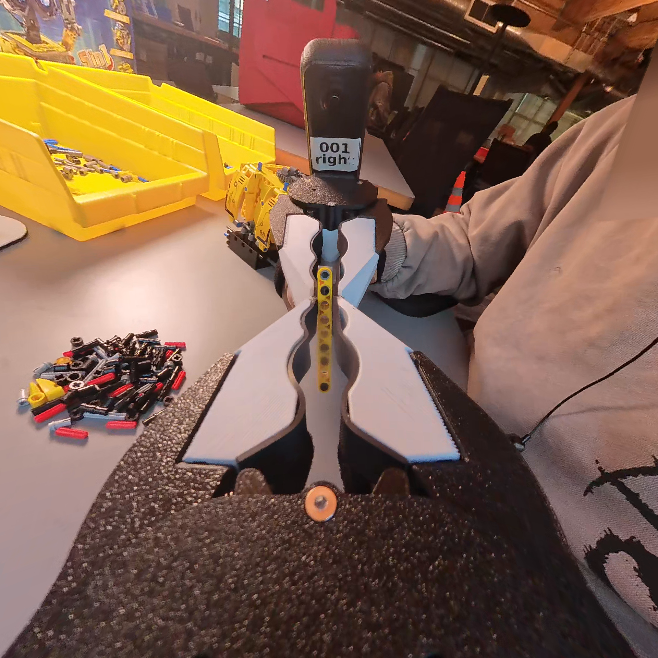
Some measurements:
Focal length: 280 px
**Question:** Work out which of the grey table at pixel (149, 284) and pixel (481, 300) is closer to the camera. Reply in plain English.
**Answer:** Of the grey table at pixel (149, 284) and pixel (481, 300), the one in front from the camera's view is the grey table at pixel (149, 284).

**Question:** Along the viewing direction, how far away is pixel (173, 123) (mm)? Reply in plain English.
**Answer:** The z-distance from the camera to pixel (173, 123) is 388mm.

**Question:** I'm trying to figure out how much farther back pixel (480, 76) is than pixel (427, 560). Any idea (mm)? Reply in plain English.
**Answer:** From the camera, pixel (480, 76) is more distant than pixel (427, 560) by 4441mm.

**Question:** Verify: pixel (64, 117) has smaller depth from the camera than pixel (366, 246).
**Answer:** no

